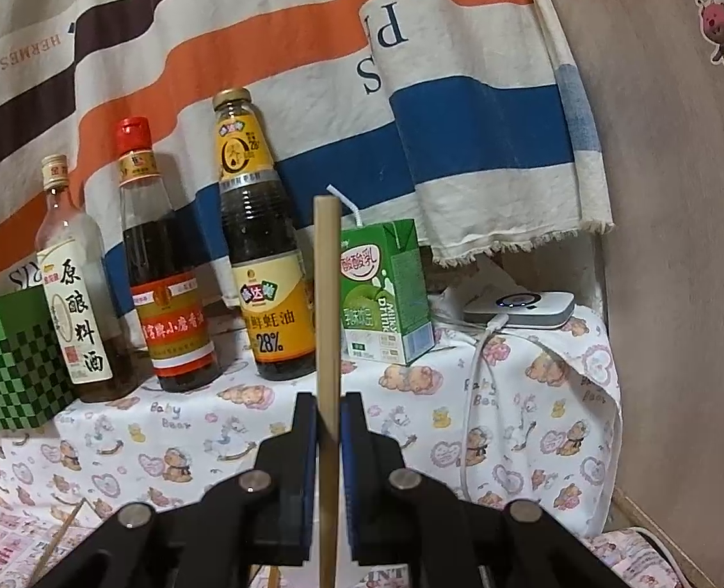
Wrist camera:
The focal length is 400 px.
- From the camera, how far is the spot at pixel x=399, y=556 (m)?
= 0.061
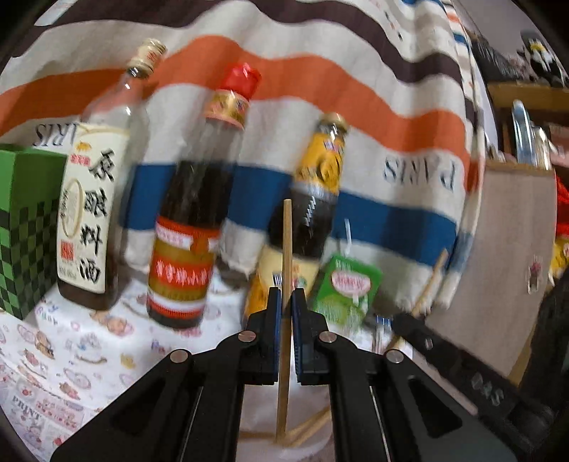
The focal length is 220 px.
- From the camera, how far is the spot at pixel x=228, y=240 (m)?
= 0.230
